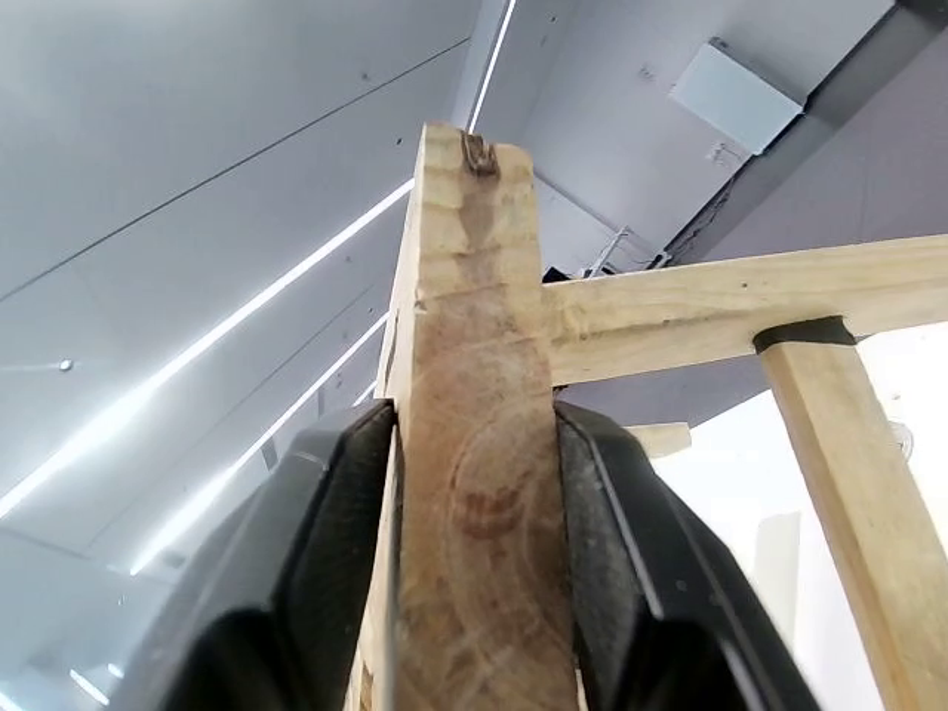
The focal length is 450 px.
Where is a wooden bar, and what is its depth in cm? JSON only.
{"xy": [485, 622], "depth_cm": 7.5}
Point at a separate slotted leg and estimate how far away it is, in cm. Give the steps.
Position in the image: (867, 499)
Opposite edges: (824, 531), (920, 496)
Apparent span = sqrt((920 - 824)**2 + (531 - 496)**2) = 102 px
Actual span ~ 2.8 cm
Distance from the camera = focal length * actual span / apparent span = 450 * 2.8 / 102 = 12.4 cm
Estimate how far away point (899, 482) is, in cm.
12.3
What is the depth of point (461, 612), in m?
0.075
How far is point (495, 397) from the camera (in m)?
0.091
